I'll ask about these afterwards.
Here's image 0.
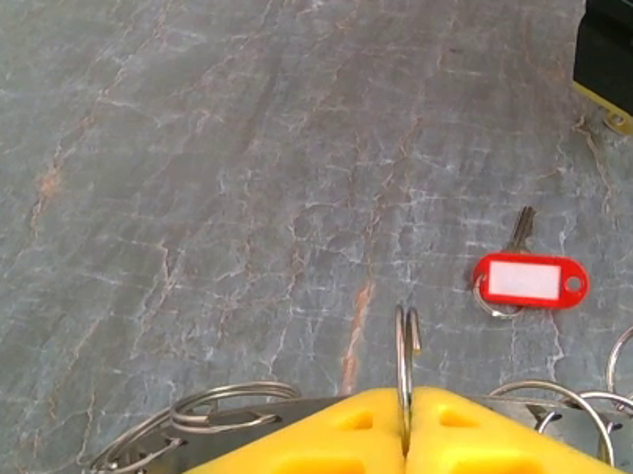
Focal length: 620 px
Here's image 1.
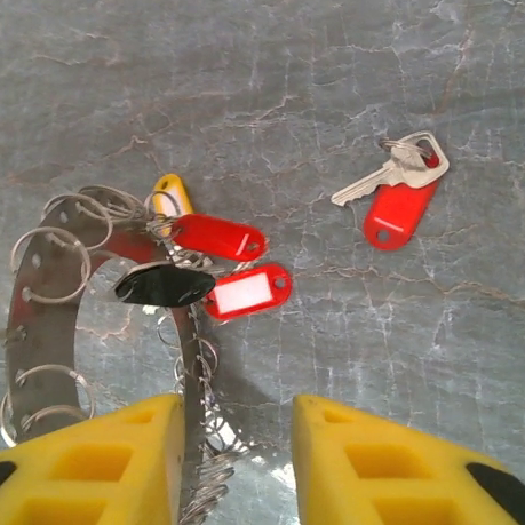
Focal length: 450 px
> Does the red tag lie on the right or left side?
right
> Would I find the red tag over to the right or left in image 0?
right
